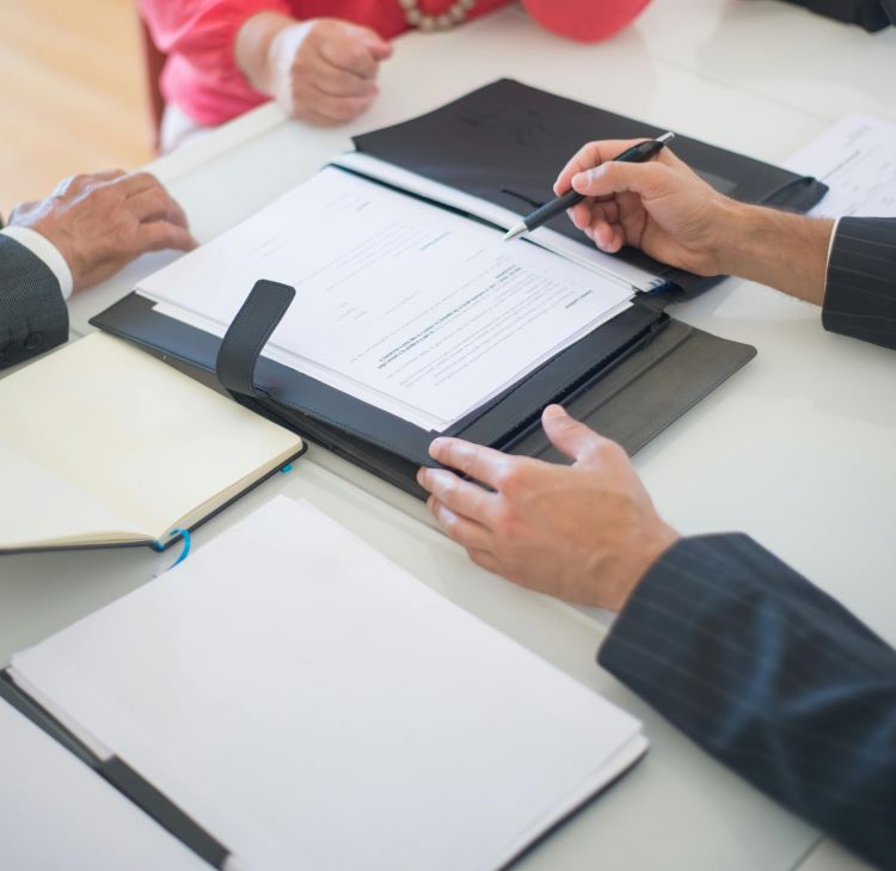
* **the leather folder at (x=581, y=379) z distance from camera:** 934 mm
* **depth to the white document at (x=392, y=296):** 985 mm
* **the black pen at (x=578, y=197) farther than the point at (x=826, y=743) by:** 241 mm
* **measured distance the folder flap at (x=544, y=140) to the black pen at (x=578, y=197):** 109 mm
* **the point at (x=415, y=461) depth:** 890 mm
* **the leather folder at (x=581, y=379) ↔ the white document at (x=392, y=296) distance:** 128 mm
* **lens-to-folder flap at (x=544, y=140) distance:** 1114 mm
* **lens-to-point at (x=759, y=85) distance:** 1220 mm
